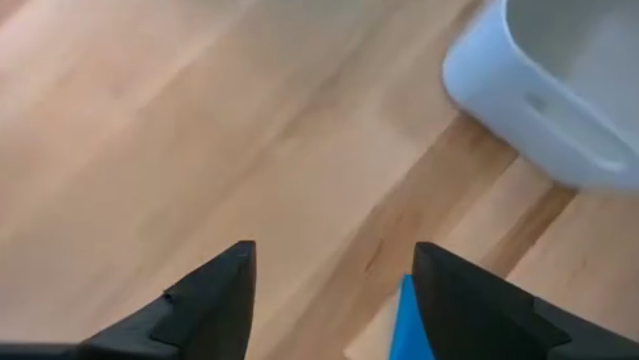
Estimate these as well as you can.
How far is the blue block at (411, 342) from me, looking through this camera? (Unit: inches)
About 9.7 in.
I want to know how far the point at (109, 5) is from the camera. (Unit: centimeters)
Approximately 23.9 cm.
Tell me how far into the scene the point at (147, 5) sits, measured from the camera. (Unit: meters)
That's 0.242 m.
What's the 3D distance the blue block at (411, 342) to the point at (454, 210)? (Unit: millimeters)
Around 81 mm.
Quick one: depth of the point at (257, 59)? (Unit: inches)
It's about 9.8 in away.
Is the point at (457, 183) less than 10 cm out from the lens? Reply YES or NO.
NO
